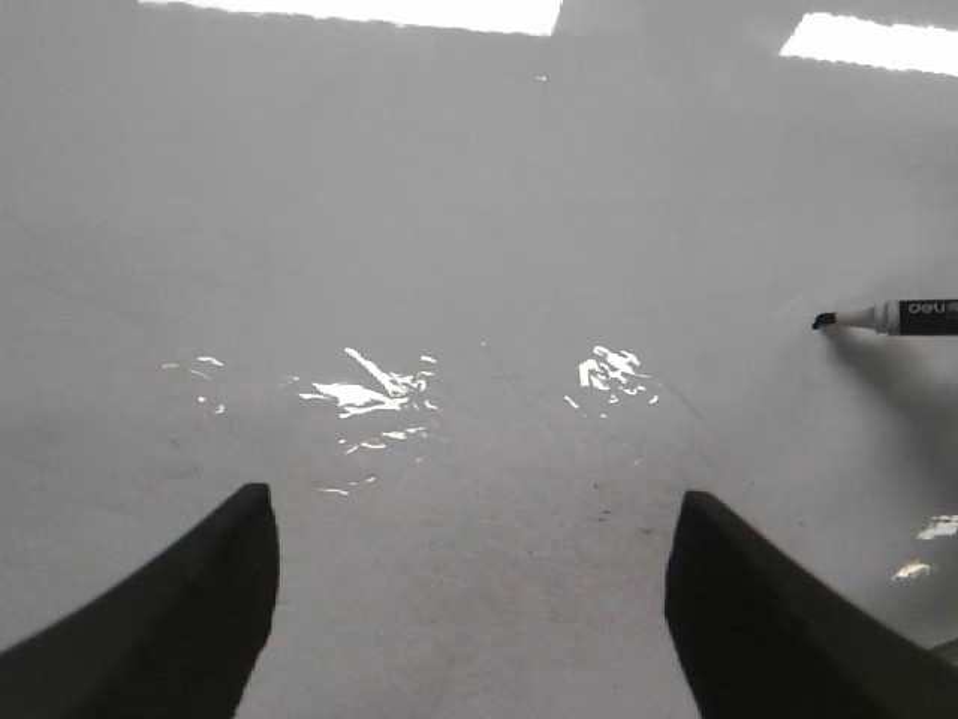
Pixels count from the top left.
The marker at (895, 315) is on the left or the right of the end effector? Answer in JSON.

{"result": "right"}

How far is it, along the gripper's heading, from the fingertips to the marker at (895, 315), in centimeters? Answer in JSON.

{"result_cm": 16.7}

